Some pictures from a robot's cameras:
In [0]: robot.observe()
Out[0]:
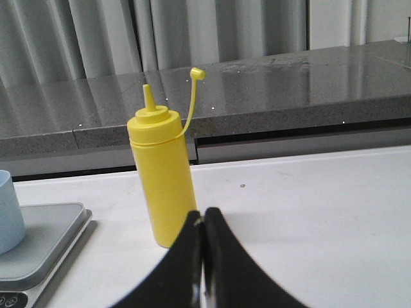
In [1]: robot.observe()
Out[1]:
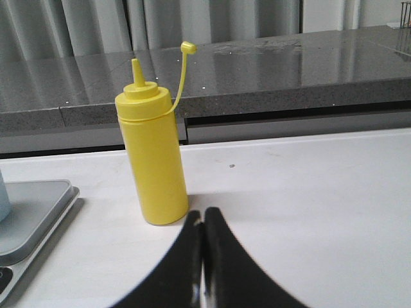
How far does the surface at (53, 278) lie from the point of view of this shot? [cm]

34.5 centimetres

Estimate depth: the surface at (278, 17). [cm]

110.5 centimetres

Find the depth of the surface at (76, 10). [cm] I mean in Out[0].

109.1 centimetres

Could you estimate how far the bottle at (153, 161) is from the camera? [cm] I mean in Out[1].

35.4 centimetres

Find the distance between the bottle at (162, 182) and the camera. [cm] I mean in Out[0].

35.9 centimetres

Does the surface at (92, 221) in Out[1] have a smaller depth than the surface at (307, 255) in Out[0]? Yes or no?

no

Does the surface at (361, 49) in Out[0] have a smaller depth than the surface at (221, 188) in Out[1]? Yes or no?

no

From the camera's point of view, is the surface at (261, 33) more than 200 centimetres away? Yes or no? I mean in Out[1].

no

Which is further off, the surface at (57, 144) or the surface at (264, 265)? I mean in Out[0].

the surface at (57, 144)

